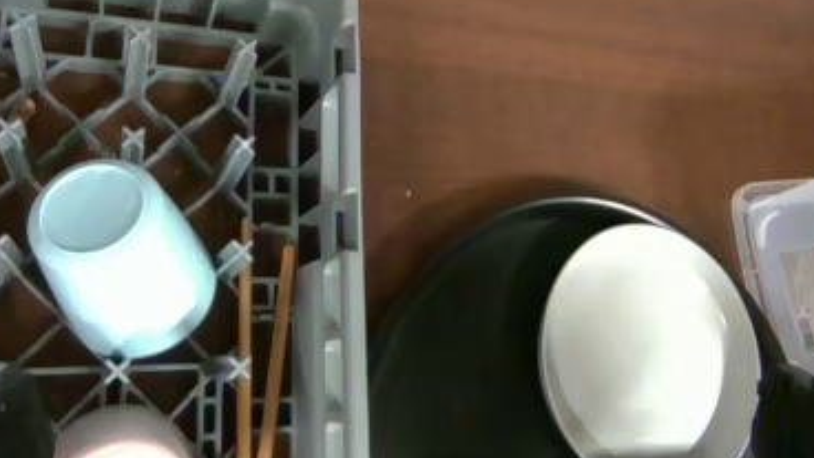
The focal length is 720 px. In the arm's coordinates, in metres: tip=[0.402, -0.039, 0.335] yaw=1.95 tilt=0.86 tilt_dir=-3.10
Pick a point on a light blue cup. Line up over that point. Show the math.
Light blue cup: at (118, 246)
Spot straight below the gripper: (180, 406)
Offset right in the picture ≈ -0.040 m
Offset up in the picture ≈ 0.063 m
Picture right, in the arm's axes = (cos(yaw), sin(yaw)) = (cos(1.95), sin(1.95)) = (-0.370, 0.929)
Picture up, in the arm's axes = (-sin(yaw), cos(yaw)) = (-0.929, -0.370)
Move = offset right * picture right + offset up * picture up = -0.040 * (-0.370, 0.929) + 0.063 * (-0.929, -0.370) = (-0.044, -0.060) m
Target = tip + move = (0.402, -0.039) + (-0.044, -0.060) = (0.358, -0.099) m
Distance to move = sqrt((-0.044)^2 + (-0.060)^2) = 0.074 m
Lined up to begin with (within 0.02 m)? 0.074 >= 0.02, so no
